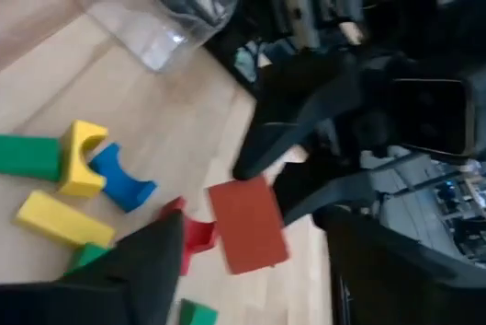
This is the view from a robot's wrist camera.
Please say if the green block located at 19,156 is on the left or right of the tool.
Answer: To reach the green block located at 19,156, the hand has to go left.
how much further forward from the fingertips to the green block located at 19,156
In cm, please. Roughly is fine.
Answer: Only counting the approach direction, the green block located at 19,156 is forward of the fingertip plane by 13 centimetres.
